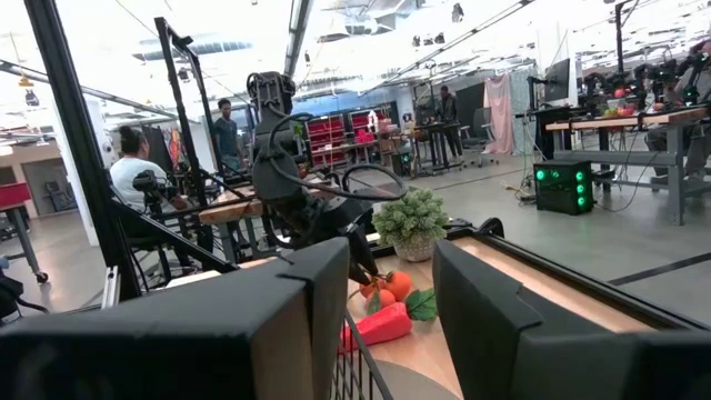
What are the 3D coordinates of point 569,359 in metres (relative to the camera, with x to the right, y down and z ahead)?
(0.030, 0.022, 0.048)

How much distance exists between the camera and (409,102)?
5.873 metres

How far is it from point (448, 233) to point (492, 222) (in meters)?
0.103

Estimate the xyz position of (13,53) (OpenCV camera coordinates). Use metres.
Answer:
(-3.760, -1.599, 3.834)

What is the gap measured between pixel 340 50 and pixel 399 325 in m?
5.529

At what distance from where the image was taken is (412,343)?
45.4 cm

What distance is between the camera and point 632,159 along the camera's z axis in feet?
11.532

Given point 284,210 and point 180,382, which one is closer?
point 180,382

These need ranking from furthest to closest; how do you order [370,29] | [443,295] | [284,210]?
[370,29]
[284,210]
[443,295]

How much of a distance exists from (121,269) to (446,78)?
585.7 cm

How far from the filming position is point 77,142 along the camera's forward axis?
0.679 m

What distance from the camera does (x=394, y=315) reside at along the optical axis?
1.539 ft

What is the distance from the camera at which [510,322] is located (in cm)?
6.3

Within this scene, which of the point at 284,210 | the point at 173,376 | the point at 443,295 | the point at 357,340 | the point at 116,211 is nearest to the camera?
the point at 173,376

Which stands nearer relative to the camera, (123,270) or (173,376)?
(173,376)

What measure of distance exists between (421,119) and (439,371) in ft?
18.482

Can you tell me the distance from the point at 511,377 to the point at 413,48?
6.090 meters

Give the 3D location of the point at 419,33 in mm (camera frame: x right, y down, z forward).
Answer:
(1012, -2595, 5519)

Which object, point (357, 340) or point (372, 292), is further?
point (372, 292)

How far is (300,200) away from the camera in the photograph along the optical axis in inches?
19.01

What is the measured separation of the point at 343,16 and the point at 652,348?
595.5 centimetres

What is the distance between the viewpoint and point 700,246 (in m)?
2.644

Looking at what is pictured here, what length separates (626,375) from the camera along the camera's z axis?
3.9 centimetres
